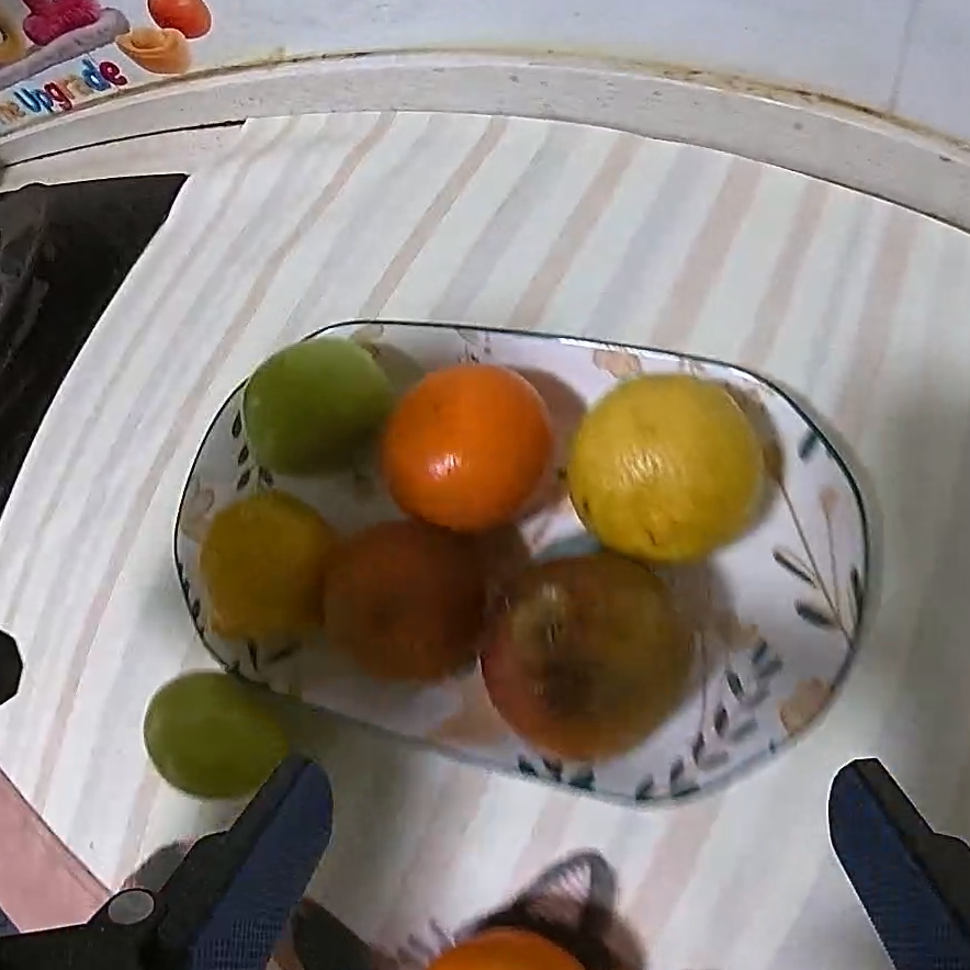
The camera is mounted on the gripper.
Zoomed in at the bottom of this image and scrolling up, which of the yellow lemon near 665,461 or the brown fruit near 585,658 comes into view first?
the brown fruit
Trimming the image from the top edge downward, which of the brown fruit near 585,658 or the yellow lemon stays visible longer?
the brown fruit
